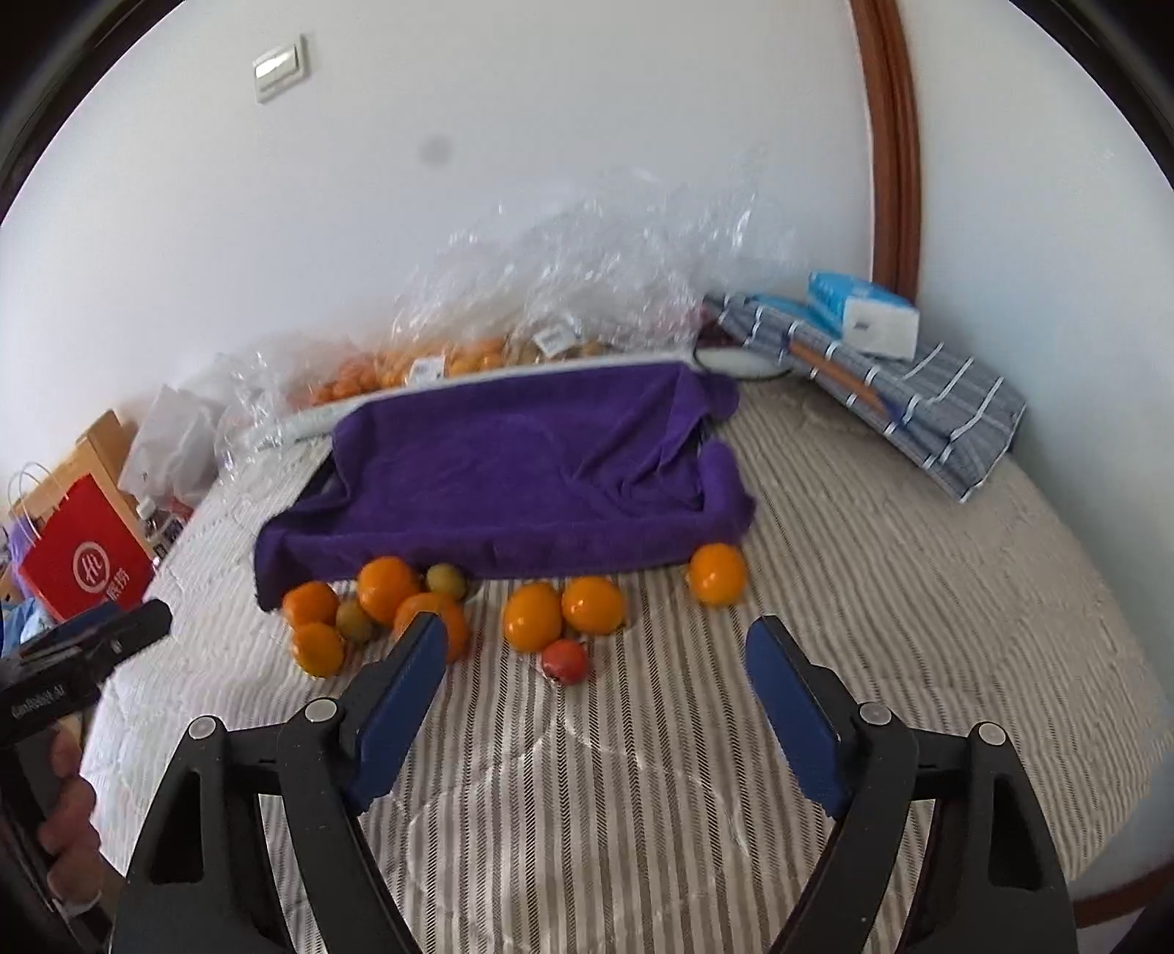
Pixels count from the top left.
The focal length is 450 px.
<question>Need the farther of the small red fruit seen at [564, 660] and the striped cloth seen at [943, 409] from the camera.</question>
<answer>The striped cloth</answer>
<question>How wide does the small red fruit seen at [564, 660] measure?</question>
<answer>25 mm</answer>
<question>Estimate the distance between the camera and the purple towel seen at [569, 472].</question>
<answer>334 mm</answer>
